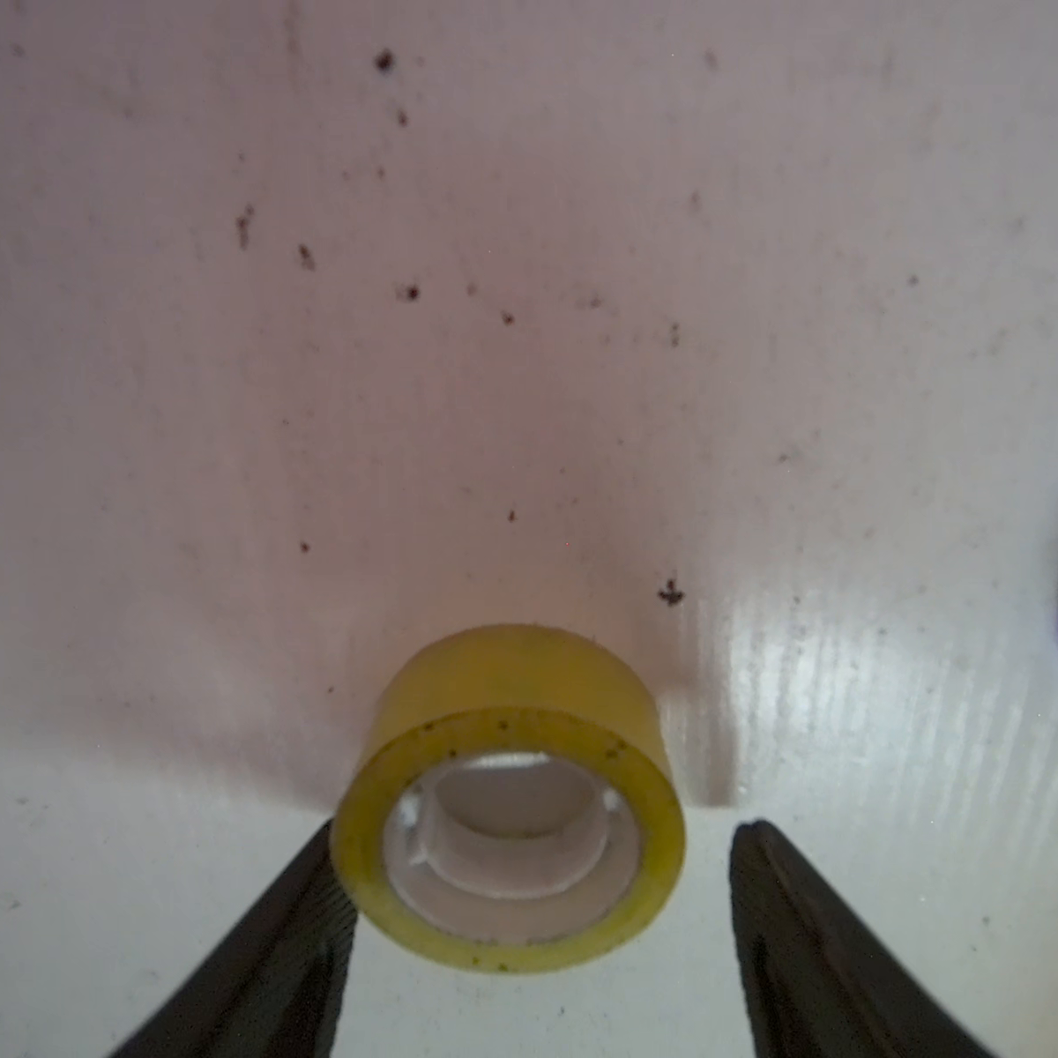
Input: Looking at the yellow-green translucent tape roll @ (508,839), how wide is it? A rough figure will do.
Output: To fit around the yellow-green translucent tape roll @ (508,839), the fingers should spread 5 cm.
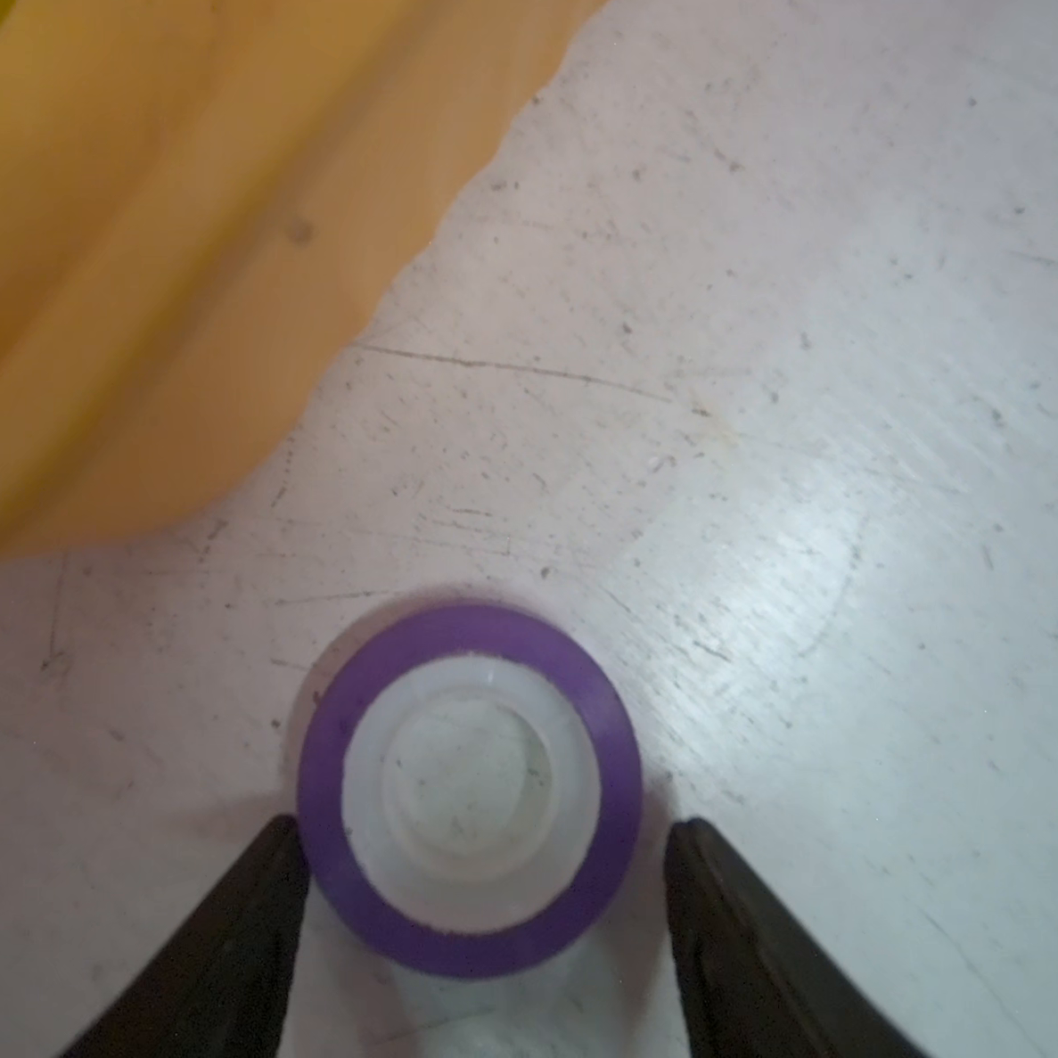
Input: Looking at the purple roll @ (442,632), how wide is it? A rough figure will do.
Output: To fit around the purple roll @ (442,632), the fingers should spread 6 cm.
